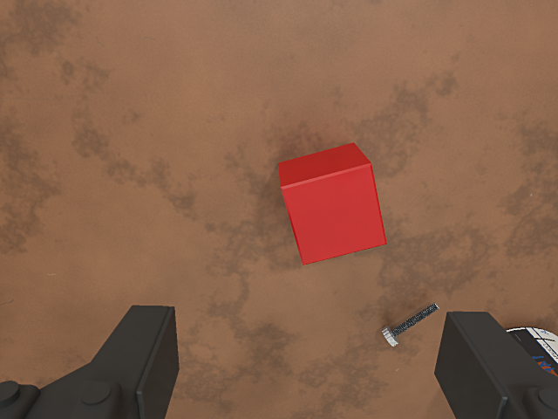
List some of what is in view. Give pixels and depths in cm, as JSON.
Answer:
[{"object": "bolt", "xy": [407, 325], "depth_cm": 24.6}, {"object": "cube", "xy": [332, 202], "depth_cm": 18.0}]

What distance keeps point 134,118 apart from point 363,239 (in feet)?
0.407

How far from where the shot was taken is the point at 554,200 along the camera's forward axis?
0.742 feet

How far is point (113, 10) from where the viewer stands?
0.608 ft

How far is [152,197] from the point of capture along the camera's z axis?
219 millimetres

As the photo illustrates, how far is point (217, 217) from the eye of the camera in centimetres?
22.4

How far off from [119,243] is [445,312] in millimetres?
195

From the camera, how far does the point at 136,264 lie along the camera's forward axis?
23.4 centimetres

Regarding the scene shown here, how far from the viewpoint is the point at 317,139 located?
210 mm

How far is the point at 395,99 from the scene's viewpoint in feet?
0.668

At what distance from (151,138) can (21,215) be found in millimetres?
84

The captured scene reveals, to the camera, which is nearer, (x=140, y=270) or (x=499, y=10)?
(x=499, y=10)

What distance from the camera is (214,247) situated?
0.758 feet

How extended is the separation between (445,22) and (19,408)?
0.208 meters

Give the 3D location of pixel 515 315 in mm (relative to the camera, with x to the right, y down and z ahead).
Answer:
(145, 65, 254)

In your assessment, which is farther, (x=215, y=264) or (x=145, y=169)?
(x=215, y=264)

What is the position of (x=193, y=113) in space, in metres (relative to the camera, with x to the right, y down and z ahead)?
(-0.042, -0.047, 0.203)

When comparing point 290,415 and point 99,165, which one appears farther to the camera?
point 290,415
